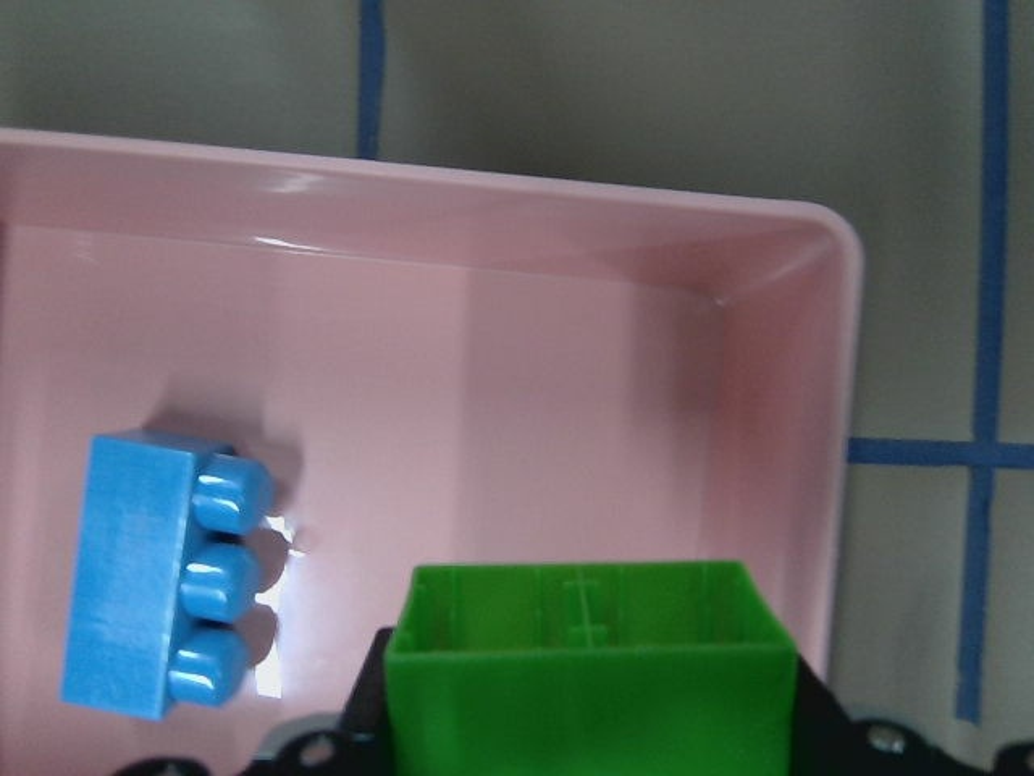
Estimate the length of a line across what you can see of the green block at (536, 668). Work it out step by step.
Physical span ≈ 6.7 cm
Edge pixels: (385, 668), (800, 668)
Span in the image = 800 - 385 = 415 px
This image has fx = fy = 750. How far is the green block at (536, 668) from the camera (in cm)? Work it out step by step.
Depth = focal length × physical span / span in the image = 750 × 6.7 / 415 = 12.1 cm
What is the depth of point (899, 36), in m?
0.294
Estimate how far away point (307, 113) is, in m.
0.296
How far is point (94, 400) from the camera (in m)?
0.298
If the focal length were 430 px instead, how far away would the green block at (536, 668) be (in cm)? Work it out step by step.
Depth = focal length × physical span / span in the image = 430 × 6.7 / 415 = 6.9 cm
